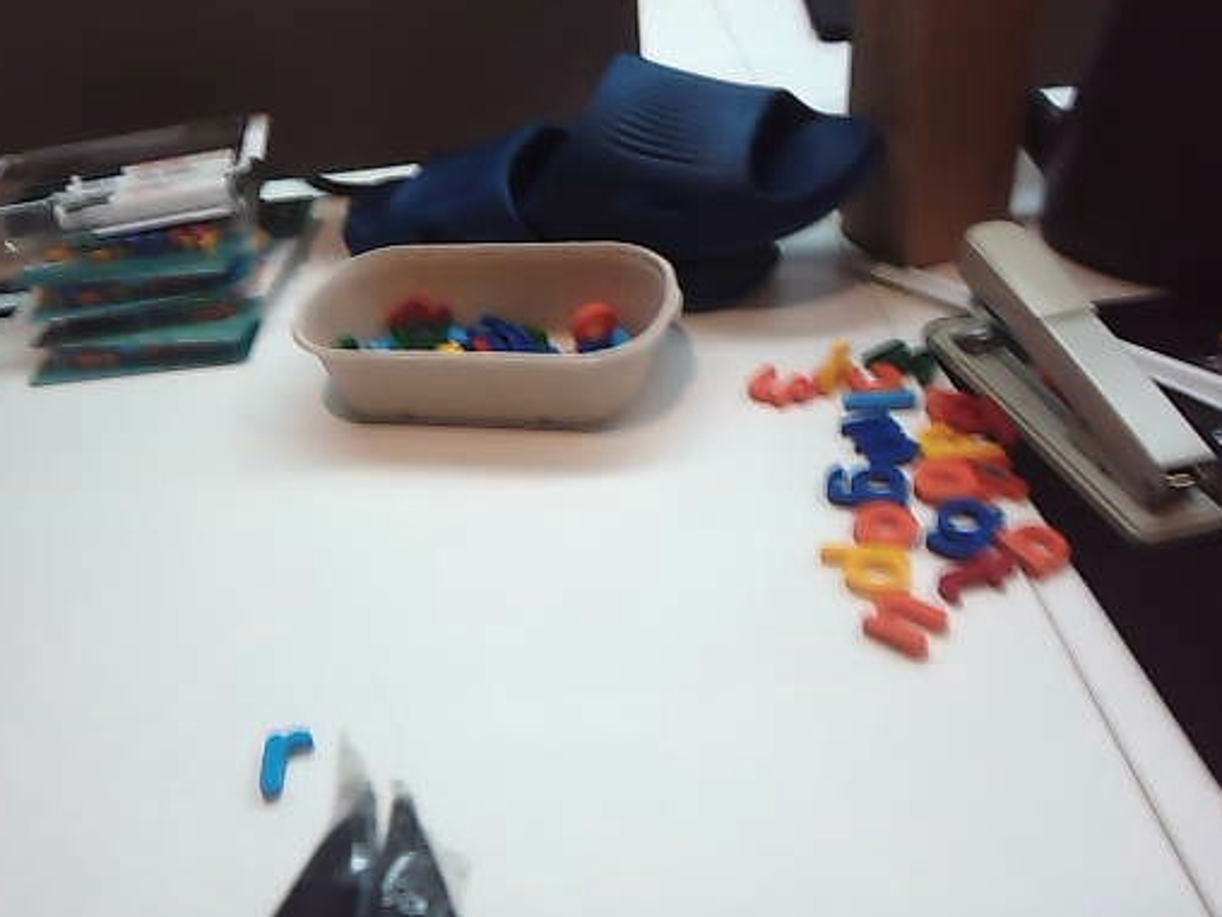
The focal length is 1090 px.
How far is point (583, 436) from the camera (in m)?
0.52
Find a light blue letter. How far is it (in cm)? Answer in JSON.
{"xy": [280, 759], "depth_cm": 37.7}
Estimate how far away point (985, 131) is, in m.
0.57
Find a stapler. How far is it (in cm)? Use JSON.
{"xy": [1069, 374], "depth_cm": 43.8}
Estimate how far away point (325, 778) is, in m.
0.37
